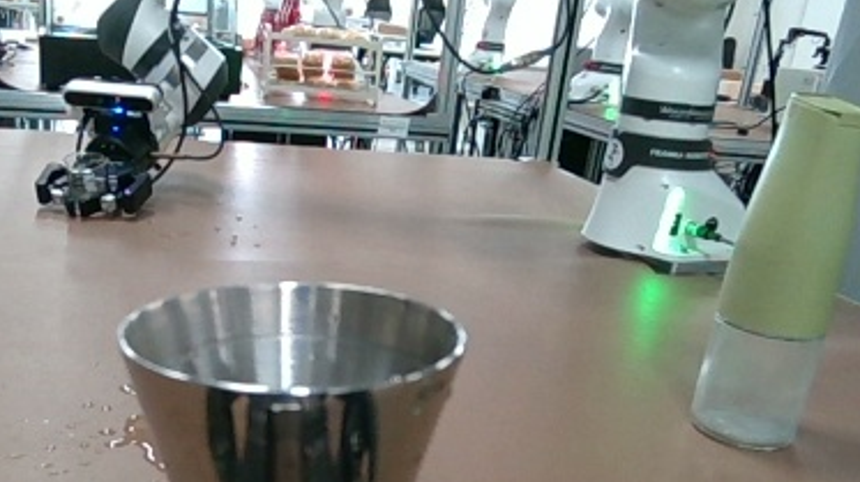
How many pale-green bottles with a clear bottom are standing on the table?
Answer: There is one.
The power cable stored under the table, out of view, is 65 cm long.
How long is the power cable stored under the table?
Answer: The power cable is 65 cm long.
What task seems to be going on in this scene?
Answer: It looks like a liquid-handling task, such as pouring or measuring, though the exact step isn't clear.
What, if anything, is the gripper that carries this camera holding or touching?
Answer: It seems to be holding the shiny metal cup at the bottom of the view, though no fingers can be seen to confirm it.
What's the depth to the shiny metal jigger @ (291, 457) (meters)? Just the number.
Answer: 0.111
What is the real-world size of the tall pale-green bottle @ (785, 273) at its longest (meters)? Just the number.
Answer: 0.237
